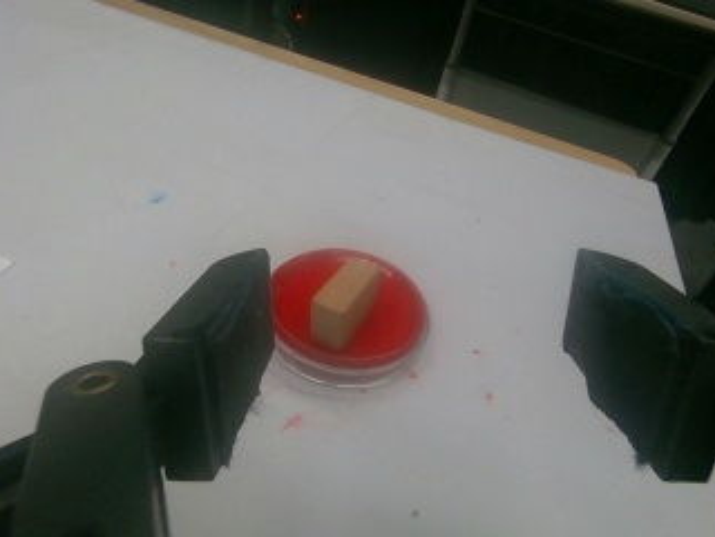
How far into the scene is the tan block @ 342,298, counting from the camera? Around 197 mm.
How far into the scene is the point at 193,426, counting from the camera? Around 68 mm.
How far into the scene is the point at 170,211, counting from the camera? Around 282 mm.
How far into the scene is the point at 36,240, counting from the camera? Around 245 mm.
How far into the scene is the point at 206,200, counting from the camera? Around 295 mm.
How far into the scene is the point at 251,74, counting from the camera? Around 458 mm.
